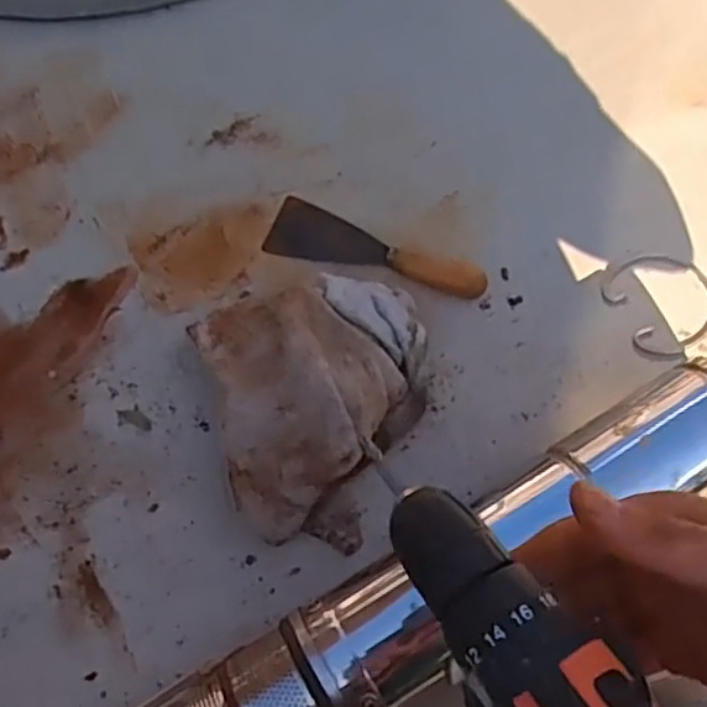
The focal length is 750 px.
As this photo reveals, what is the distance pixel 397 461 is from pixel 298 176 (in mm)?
279

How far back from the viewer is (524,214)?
2.156 ft

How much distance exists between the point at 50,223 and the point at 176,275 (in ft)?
0.426

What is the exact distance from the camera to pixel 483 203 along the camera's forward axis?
665 millimetres

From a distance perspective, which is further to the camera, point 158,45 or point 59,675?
point 158,45

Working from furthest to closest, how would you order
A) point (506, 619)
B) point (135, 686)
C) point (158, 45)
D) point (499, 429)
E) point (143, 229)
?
point (158, 45), point (143, 229), point (499, 429), point (135, 686), point (506, 619)

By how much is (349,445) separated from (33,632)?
0.872ft

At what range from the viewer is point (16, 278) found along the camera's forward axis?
65.3 cm

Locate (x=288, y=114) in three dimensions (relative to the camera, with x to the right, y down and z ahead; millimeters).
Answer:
(-62, -227, 714)

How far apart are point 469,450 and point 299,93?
0.380 metres

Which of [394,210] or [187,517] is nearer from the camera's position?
[187,517]

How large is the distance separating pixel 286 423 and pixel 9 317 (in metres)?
0.272

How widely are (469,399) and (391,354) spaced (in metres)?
0.074

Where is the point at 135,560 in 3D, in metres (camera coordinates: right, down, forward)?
(-0.163, 0.155, 0.564)

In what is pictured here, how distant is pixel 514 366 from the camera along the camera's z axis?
2.016ft

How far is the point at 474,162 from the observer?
683 millimetres

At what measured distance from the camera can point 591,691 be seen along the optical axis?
9.69 inches

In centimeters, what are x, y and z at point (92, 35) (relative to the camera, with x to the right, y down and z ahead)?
(-26.2, -31.9, 75.6)

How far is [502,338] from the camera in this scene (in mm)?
625

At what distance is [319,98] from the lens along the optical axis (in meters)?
0.721

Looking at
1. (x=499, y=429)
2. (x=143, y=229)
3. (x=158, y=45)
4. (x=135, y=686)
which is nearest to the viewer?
(x=135, y=686)

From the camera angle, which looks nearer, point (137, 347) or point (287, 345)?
point (287, 345)

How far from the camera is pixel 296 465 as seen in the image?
1.760ft
